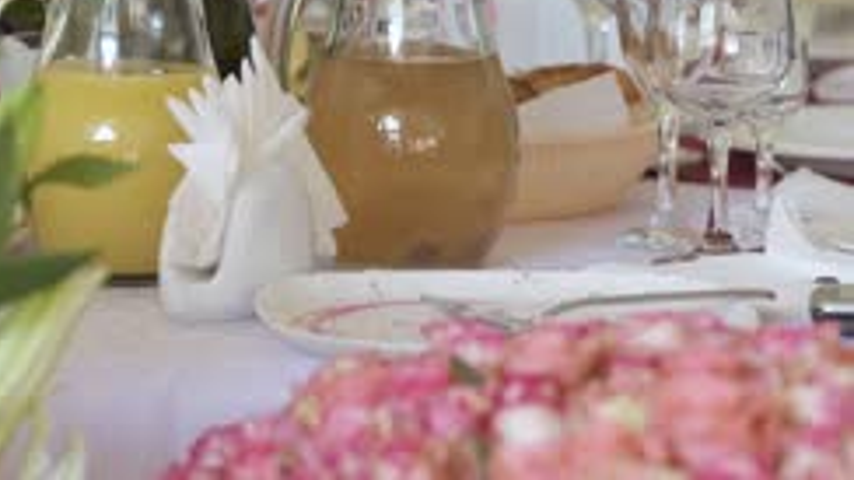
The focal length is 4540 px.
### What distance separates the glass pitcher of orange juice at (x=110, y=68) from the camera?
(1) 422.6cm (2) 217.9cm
2

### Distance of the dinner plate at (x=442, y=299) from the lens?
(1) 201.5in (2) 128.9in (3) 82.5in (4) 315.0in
3

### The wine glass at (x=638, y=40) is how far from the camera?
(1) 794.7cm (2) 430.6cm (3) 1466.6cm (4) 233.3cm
4

